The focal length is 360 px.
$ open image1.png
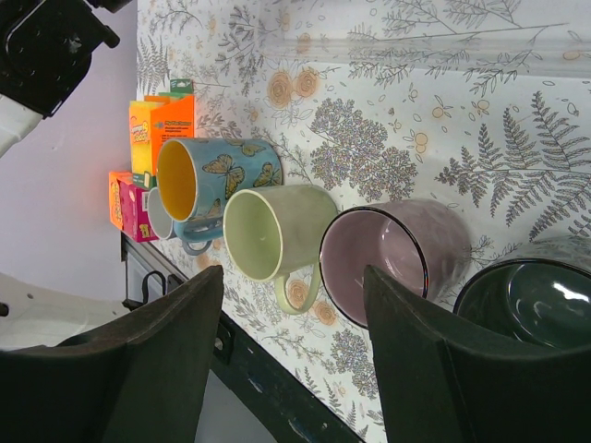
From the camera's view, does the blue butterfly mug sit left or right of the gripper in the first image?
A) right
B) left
B

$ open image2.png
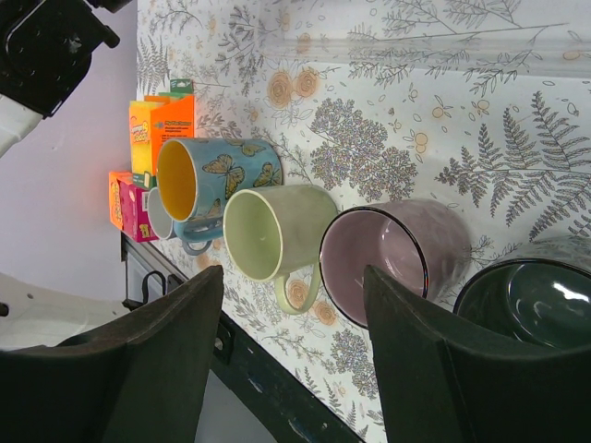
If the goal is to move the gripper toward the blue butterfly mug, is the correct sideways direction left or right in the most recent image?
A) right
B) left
B

